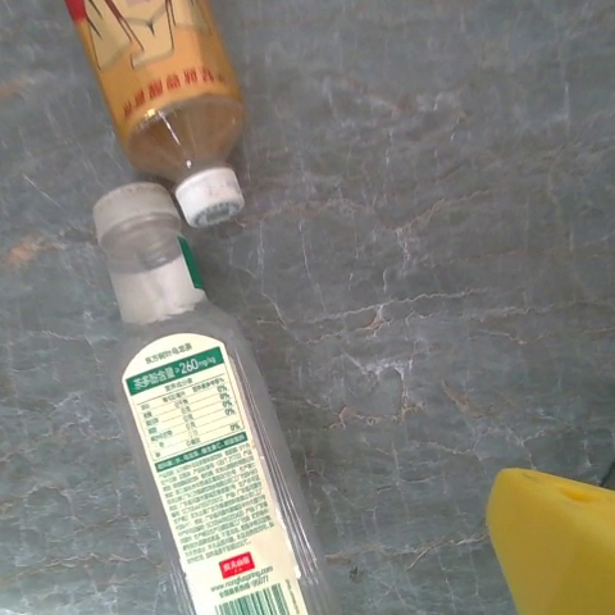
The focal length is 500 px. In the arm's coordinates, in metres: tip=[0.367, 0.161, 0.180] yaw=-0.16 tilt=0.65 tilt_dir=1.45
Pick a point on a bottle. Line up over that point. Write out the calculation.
Bottle: at (232, 524)
Where the gripper would land: (250, 446)
Error right in the image ≈ -0.007 m
Error up in the image ≈ -0.027 m
Image right, in the arm's axes = (cos(yaw), sin(yaw)) = (cos(-0.16), sin(-0.16)) = (0.987, -0.159)
Image up, in the arm's axes = (-sin(yaw), cos(yaw)) = (0.159, 0.987)
Move = error right * image right + error up * image up = -0.007 * (0.987, -0.159) + (-0.027) * (0.159, 0.987) = (-0.011, -0.026) m
Goal = tip + move = (0.367, 0.161) + (-0.011, -0.026) = (0.356, 0.135) m
Length of the move = sqrt((-0.011)^2 + (-0.026)^2) = 0.028 m
Lined up to begin with (within 0.02 m)? 0.028 >= 0.02, so no
